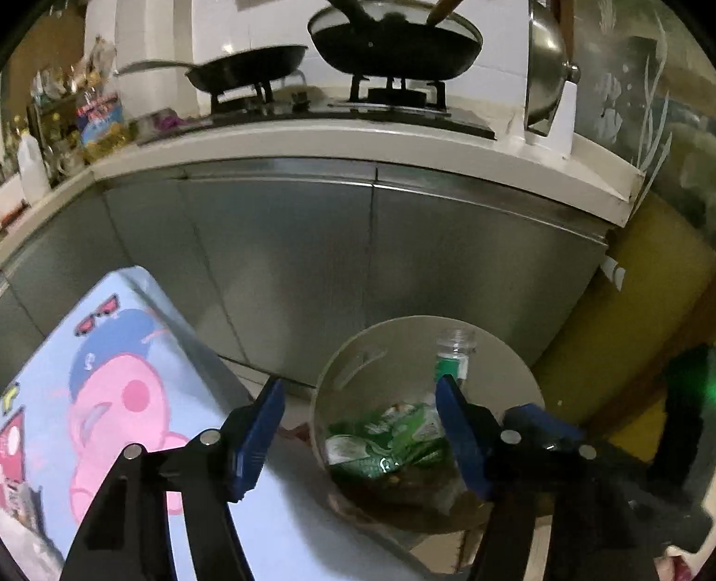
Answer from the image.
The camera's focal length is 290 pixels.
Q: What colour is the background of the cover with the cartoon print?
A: Light blue
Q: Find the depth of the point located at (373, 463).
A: Maybe 19.1 centimetres.
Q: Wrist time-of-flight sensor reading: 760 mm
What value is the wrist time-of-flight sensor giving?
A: 760 mm
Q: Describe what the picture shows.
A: A kitchen seen from above a pair of grippers, with pans on a gas stove, metal cabinets below the counter, and an open bin on the floor beside a surface with a cartoon-print cover.
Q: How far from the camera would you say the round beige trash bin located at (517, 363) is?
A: Roughly 25.0 centimetres.
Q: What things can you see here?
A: Two pans on a stove, a counter with metal cabinets, some bottles, a bin with rubbish in it, a cloth with a cartoon print, and black and blue grippers.
